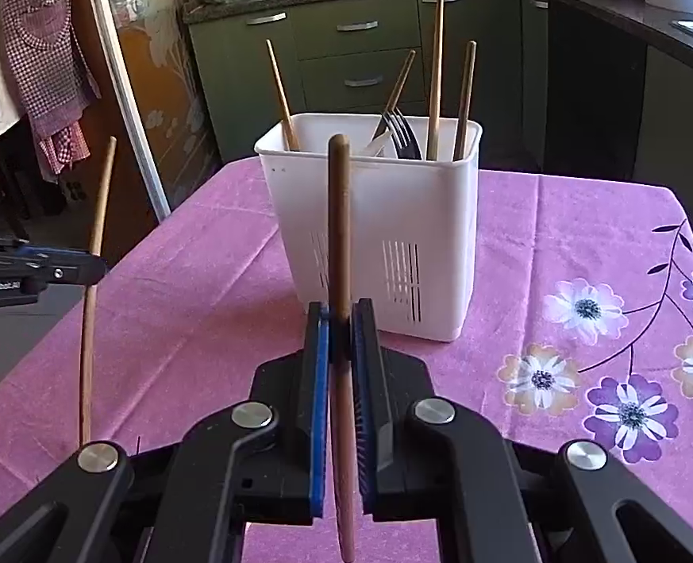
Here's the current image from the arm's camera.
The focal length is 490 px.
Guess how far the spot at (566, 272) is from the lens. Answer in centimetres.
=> 40.2
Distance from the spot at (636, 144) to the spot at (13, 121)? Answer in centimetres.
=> 165.2
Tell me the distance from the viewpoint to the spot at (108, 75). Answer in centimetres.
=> 118.4
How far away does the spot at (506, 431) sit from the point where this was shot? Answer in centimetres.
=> 30.1
